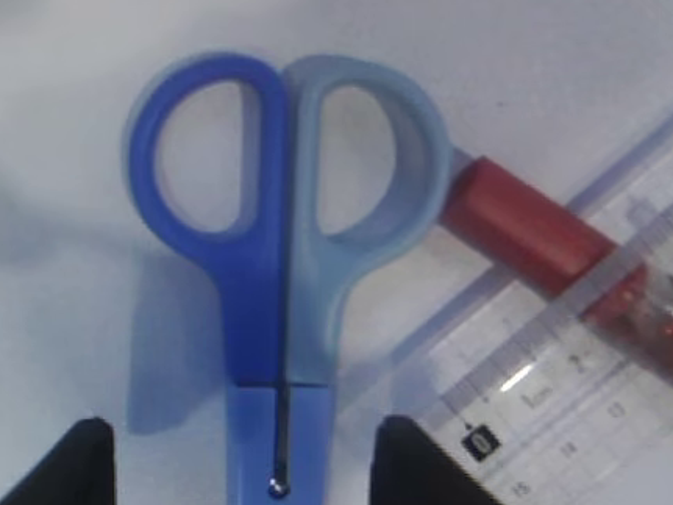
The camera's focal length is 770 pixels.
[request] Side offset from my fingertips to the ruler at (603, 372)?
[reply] The sideways correction needed to align the end effector with the ruler at (603, 372) is 6.1 cm right.
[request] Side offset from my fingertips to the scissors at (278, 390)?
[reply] The sideways correction needed to align the end effector with the scissors at (278, 390) is 0.6 cm right.
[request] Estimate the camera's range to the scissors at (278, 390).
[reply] The scissors at (278, 390) sits 12.7 cm from the camera.
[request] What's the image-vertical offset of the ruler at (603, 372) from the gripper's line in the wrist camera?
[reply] In the end effector frame, the vertical misalignment between the approach axis and the ruler at (603, 372) is 1.0 cm up.
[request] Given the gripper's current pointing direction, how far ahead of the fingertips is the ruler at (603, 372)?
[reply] In the pointing direction, the distance still to close between the jaws and the ruler at (603, 372) is 1.5 cm.
